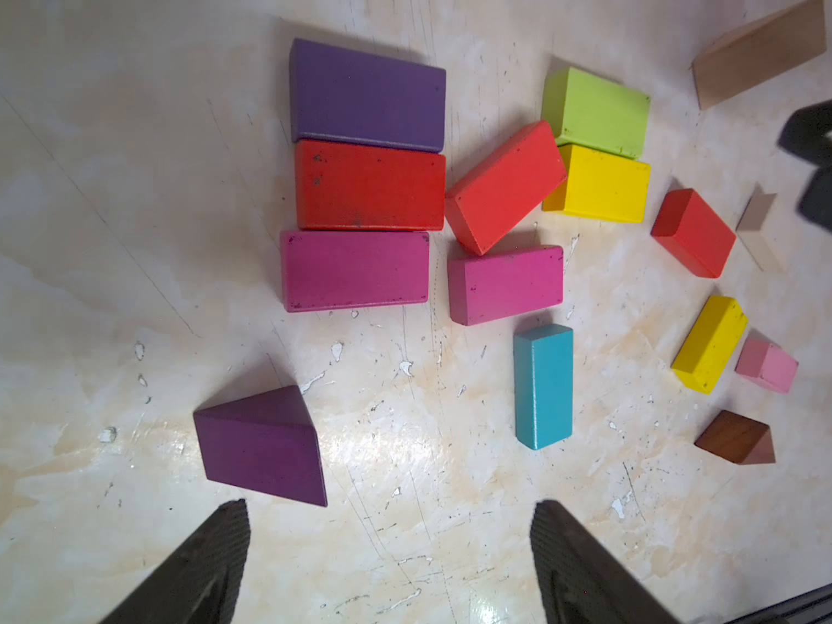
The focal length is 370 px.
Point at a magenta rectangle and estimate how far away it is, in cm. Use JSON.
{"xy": [355, 271], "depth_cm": 14.8}
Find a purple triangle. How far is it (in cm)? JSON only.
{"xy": [260, 444], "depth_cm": 13.3}
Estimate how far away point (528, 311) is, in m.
0.185
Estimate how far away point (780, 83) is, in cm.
26.4
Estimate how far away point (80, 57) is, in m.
0.116
